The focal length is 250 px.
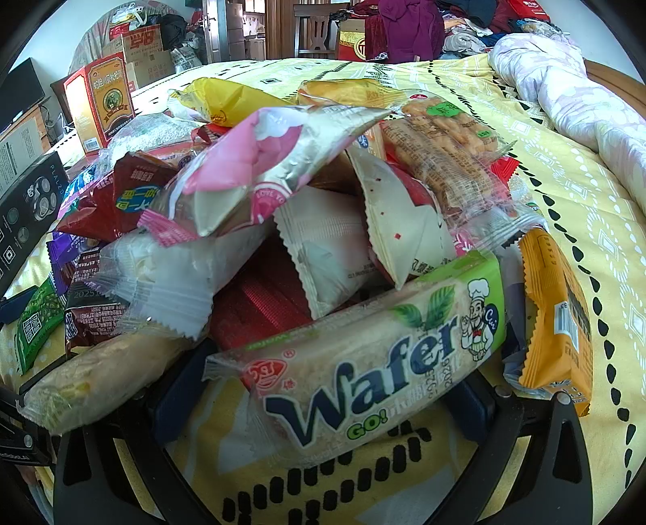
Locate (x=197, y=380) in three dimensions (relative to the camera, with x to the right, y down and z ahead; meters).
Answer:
(-0.043, 0.038, 0.072)

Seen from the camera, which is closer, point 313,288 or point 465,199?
point 313,288

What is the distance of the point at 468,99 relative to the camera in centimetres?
39.8

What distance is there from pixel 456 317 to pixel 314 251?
0.156 feet

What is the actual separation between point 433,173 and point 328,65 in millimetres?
795

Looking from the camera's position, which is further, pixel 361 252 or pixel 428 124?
pixel 428 124

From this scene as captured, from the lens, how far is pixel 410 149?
4.19 inches

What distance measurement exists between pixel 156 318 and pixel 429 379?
3.23 inches

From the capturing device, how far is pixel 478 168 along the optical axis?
97mm

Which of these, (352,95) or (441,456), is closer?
(441,456)

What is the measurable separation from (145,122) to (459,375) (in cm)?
26.8

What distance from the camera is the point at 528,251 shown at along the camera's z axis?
0.276 feet

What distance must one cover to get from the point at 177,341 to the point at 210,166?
0.06 meters

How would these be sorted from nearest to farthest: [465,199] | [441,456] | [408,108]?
[441,456], [465,199], [408,108]

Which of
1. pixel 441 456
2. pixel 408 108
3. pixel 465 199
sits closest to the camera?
pixel 441 456

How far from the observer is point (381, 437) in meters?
0.07

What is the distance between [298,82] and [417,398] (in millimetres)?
538

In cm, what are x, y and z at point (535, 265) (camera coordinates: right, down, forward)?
(9.2, -0.2, 7.8)

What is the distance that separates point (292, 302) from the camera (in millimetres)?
86

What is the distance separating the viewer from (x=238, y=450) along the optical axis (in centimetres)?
6.4

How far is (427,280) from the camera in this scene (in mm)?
69

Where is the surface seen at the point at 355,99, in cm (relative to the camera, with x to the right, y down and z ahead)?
(2.2, -11.1, 13.5)

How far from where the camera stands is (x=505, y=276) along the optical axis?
3.46 inches
